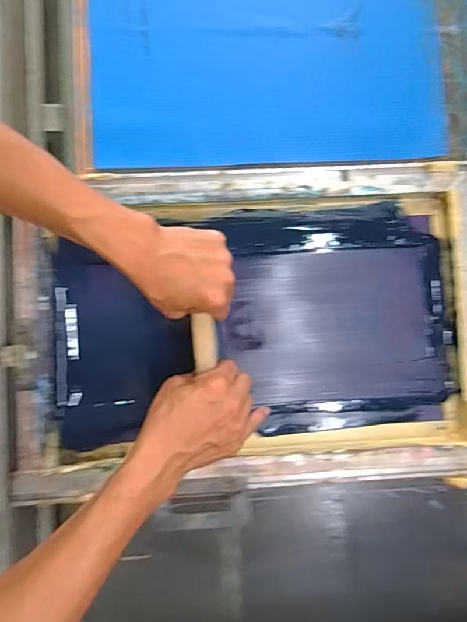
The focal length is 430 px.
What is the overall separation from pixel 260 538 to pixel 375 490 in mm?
156

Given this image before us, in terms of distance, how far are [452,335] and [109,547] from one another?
1.482 ft

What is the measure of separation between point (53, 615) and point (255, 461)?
0.841 ft

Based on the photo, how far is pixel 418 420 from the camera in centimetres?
54.5

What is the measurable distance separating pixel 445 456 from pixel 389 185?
341mm

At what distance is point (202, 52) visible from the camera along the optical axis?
0.557 metres

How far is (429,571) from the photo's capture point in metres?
0.539

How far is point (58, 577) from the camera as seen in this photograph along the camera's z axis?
33.4 centimetres

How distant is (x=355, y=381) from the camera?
547mm

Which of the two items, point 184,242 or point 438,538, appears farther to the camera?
point 438,538

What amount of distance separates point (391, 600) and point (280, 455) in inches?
9.34

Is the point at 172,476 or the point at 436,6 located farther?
the point at 436,6

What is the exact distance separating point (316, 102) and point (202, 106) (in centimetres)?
15.2

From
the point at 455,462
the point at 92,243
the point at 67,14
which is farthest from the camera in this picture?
the point at 67,14

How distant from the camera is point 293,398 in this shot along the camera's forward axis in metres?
0.551

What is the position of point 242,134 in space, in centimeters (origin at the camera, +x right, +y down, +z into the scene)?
(1.3, -23.5, 56.4)

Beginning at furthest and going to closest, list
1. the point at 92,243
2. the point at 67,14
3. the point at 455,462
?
the point at 67,14
the point at 455,462
the point at 92,243

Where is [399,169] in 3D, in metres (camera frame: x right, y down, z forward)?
(0.211, -0.179, 0.526)

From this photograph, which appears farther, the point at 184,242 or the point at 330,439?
the point at 330,439

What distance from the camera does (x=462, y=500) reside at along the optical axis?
0.541 metres

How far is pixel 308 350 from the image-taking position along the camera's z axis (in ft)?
1.813

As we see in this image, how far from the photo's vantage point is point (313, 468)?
1.722ft

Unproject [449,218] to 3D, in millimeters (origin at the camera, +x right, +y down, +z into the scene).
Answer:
(275, -118, 527)
